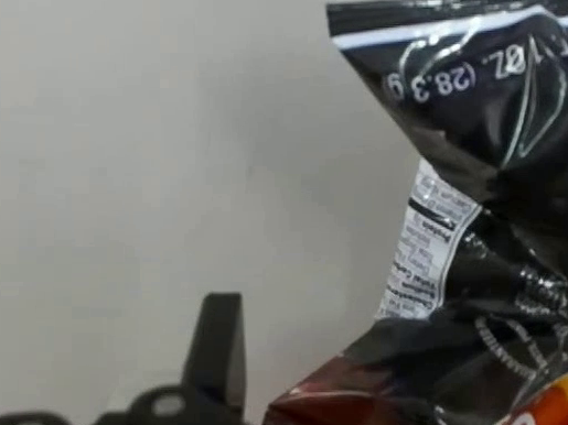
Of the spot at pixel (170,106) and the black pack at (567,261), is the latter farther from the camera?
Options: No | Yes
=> No
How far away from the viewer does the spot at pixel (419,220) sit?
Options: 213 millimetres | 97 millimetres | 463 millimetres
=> 213 millimetres
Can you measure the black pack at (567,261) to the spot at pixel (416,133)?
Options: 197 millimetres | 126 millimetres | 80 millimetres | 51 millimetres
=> 51 millimetres
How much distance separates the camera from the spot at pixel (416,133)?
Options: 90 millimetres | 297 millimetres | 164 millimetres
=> 164 millimetres
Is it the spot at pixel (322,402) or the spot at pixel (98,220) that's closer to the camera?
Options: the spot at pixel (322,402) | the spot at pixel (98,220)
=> the spot at pixel (322,402)
